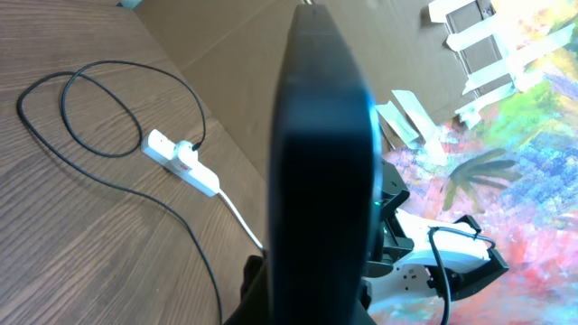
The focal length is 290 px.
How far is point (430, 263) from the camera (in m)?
0.414
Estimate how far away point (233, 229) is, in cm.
72.9
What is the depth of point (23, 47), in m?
0.471
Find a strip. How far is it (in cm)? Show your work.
Location: (388, 111)
Opposite edges: (383, 104), (413, 140)
Span in the image = sqrt((413 - 383)**2 + (140 - 104)**2) = 47 px
Physical span ~ 16.1 cm
Distance = focal length * physical span / span in the image = 290 * 16.1 / 47 = 99.3 cm
